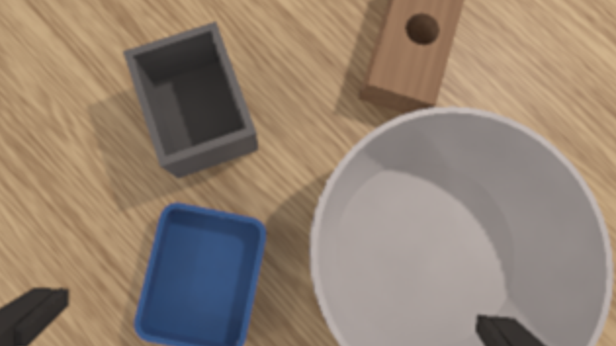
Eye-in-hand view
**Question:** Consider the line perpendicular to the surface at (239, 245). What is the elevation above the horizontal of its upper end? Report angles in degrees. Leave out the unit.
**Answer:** 90

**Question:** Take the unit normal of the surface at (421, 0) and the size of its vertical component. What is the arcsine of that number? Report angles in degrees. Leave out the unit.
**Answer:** 90

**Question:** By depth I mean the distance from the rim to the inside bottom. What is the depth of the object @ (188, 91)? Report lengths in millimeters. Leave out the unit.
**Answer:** 60

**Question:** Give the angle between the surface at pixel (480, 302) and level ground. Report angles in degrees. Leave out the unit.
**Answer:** 0

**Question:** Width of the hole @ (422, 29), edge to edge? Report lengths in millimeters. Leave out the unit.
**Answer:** 28

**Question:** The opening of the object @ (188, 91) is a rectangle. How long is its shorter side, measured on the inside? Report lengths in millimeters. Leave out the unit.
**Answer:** 59

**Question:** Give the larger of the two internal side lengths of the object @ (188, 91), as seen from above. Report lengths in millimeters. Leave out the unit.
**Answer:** 78

